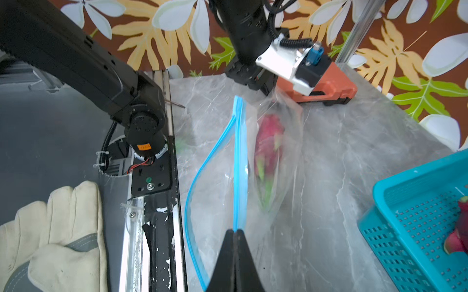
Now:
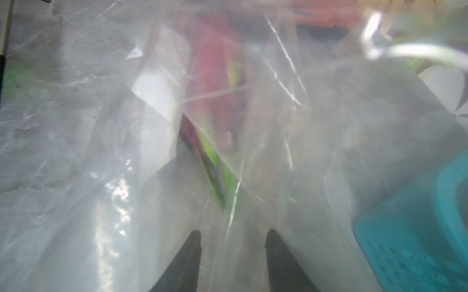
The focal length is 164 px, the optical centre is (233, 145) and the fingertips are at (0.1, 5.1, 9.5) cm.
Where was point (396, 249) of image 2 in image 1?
[374, 227]
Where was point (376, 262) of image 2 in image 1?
[371, 242]
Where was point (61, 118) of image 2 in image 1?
[198, 161]
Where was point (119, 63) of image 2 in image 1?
[217, 134]
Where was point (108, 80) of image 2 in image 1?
[214, 143]
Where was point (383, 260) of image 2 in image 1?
[372, 238]
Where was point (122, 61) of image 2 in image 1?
[218, 133]
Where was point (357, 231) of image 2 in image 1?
[359, 226]
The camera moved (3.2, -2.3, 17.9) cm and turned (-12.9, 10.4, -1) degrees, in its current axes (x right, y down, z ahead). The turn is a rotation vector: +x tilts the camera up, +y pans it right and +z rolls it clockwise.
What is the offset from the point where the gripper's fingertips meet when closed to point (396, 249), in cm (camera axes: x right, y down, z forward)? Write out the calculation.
Match in image 1: (374, 227)
Lens distortion: small
Corrected for the turn = (374, 227) rotated by (12.9, -10.4, 1) degrees = (320, 180)
Parallax in x = 320 - 396 = -76 px
Pixels from centre = 320 - 233 = 87 px
Depth = (focal length × move right - pixels from centre × move ahead) / parallax = (164 × 3.2 - 87 × 17.9) / (-76) = (524.8 - 1557.3) / (-76) = -1032.5 / (-76) = 13.6 cm
Right of the camera ≈ 13.6 cm
Down from the camera ≈ 8.0 cm
Offset = (right, down, depth) - fingertips = (13.6, 8.0, 13.6) - (0.1, 5.1, 9.5) = (13.5, 2.9, 4.1) cm
Between the fingers? no
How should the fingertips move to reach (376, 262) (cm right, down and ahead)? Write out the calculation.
Match in image 1: (371, 242)
Lens distortion: small
Corrected for the turn = (371, 242) rotated by (12.9, -10.4, 1) degrees = (316, 191)
Parallax in y = 191 - 262 = -71 px
Pixels from centre = 191 - 145 = 46 px
Depth = (focal length × move down - pixels from centre × move ahead) / parallax = (164 × (-2.3) - 46 × 17.9) / (-71) = (-377.2 - 823.4) / (-71) = -1200.6 / (-71) = 16.9 cm
Right of the camera ≈ 14.9 cm
Down from the camera ≈ 11.3 cm
Offset = (right, down, depth) - fingertips = (14.9, 11.3, 16.9) - (0.1, 5.1, 9.5) = (14.8, 6.2, 7.4) cm
Between the fingers? no
